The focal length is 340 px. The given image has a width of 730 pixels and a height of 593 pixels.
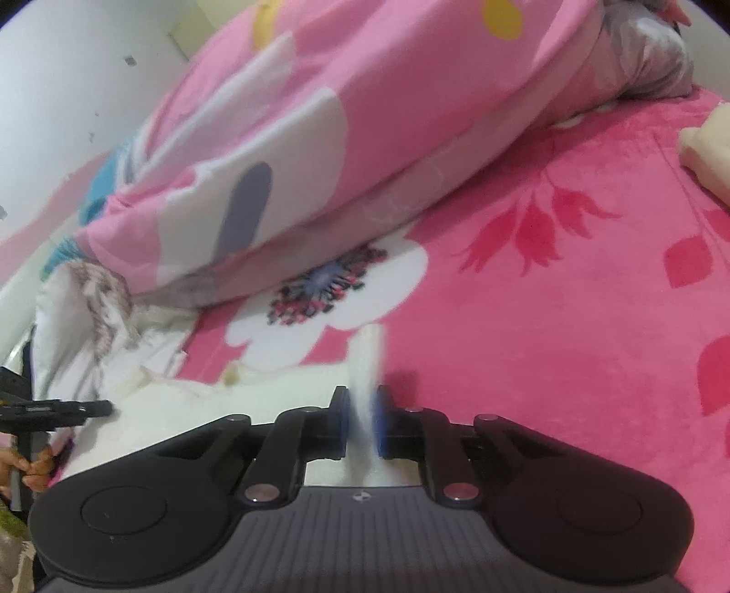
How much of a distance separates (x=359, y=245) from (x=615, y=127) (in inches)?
13.42

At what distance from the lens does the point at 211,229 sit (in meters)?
0.30

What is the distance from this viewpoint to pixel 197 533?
0.140ft

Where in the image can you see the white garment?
(365, 365)

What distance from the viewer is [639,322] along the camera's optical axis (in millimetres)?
143

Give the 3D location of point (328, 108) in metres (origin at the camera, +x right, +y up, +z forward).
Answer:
(-0.025, 0.154, 0.223)

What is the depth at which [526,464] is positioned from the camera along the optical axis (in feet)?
0.20

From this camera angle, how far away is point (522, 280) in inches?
8.41

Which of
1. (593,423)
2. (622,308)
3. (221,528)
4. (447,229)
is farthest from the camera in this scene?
(447,229)

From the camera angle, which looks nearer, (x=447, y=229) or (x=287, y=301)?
(x=447, y=229)

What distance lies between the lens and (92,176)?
1.05 meters

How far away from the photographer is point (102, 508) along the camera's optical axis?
41 mm

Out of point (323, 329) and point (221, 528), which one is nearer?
point (221, 528)

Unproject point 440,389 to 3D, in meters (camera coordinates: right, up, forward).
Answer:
(0.045, -0.044, 0.190)

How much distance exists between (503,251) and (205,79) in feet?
1.27

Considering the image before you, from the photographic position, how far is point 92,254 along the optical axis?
465 mm

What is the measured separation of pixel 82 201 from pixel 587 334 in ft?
5.28

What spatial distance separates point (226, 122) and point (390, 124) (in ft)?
0.59
